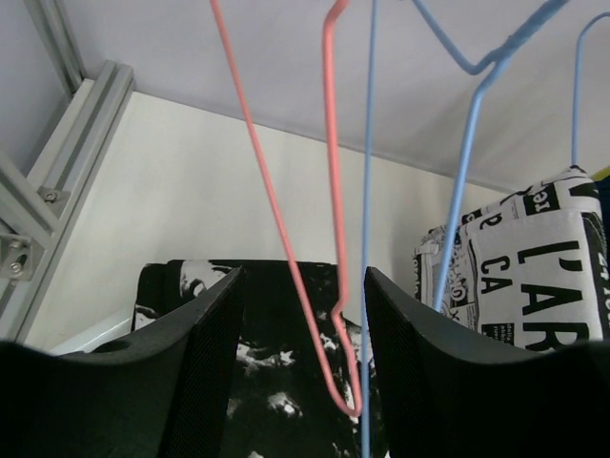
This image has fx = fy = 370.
### Depth ordering question: the point at (x=553, y=194) in front of the point at (x=524, y=89) relative to the camera? (Y/N)
Y

### The point at (x=226, y=262) or the point at (x=125, y=108), farther from camera?
Probably the point at (x=125, y=108).

### Looking at this photo, is the point at (x=541, y=187) farther from the camera than the point at (x=172, y=92)? (Y/N)
N

### Is distance camera to the point at (x=301, y=71) smaller than 300 millimeters? (Y/N)
N

### Report the point-to-point distance between the point at (x=541, y=187) and the point at (x=301, y=71).
That's roughly 362 millimeters.

